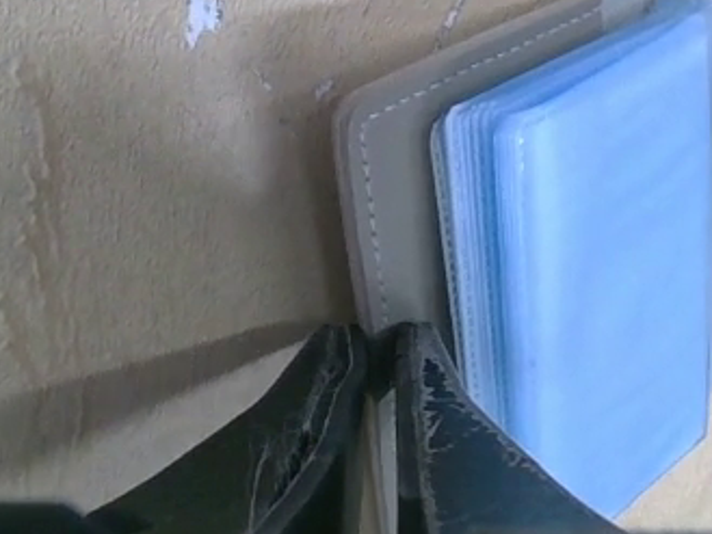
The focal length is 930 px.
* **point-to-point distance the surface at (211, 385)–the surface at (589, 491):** 7.5 cm
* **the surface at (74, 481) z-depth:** 14.8 cm
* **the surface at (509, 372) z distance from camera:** 15.5 cm
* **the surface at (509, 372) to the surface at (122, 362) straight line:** 6.2 cm
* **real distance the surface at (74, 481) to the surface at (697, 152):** 11.6 cm
